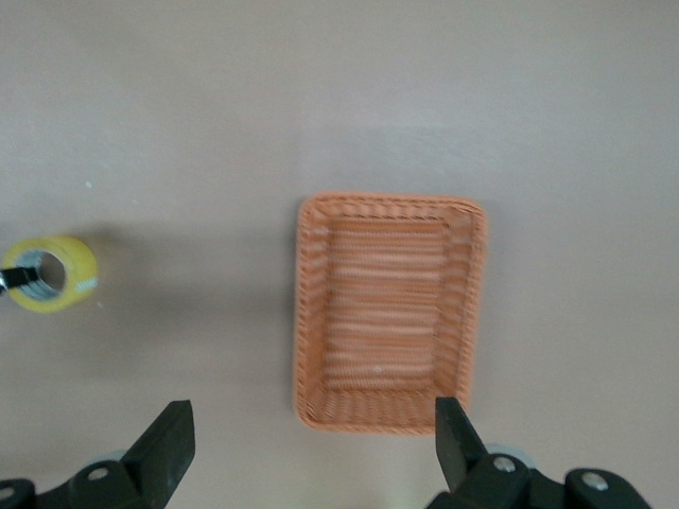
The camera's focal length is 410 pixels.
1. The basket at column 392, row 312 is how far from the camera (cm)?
60.8 cm
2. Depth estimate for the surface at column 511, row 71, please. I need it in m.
0.544 m
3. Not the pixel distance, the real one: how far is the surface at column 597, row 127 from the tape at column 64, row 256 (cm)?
75.0 cm
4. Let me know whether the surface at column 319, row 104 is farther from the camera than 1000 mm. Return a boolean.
False
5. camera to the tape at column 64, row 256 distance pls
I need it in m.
0.556 m
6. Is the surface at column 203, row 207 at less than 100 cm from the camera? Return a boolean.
True
